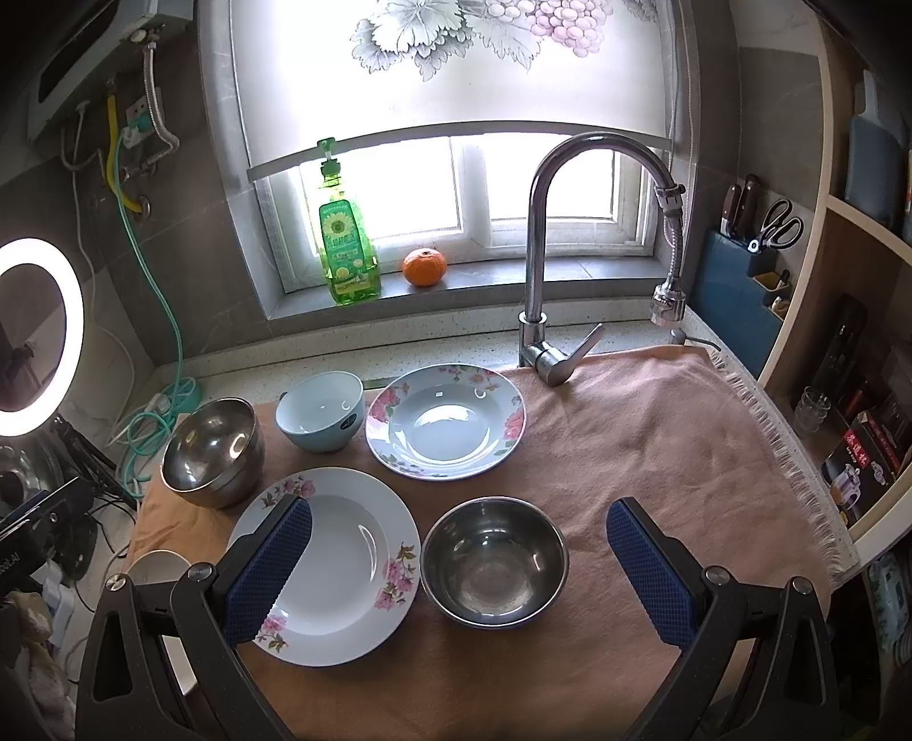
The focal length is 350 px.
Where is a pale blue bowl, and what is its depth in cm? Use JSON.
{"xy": [321, 412], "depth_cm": 40.8}
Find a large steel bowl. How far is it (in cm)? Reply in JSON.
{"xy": [214, 456], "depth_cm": 35.3}
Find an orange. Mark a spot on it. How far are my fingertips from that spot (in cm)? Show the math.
Where the fingertips would meet: at (460, 493), depth ≈ 12.9 cm
Orange: at (422, 266), depth ≈ 55.2 cm
Ahead = object depth - fingertip depth = 55.2 - 12.9 = 42.3 cm
Right of the fingertips ≈ -5.9 cm
Down from the fingertips ≈ -25.0 cm
Total distance = sqrt(ahead^2 + right^2 + down^2) = sqrt(42.3^2 + (-5.9)^2 + (-25.0)^2) = 49.5 cm
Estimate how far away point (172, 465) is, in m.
0.316
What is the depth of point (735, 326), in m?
0.460
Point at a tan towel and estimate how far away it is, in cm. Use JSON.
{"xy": [650, 426], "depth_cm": 37.7}
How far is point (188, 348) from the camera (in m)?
0.577
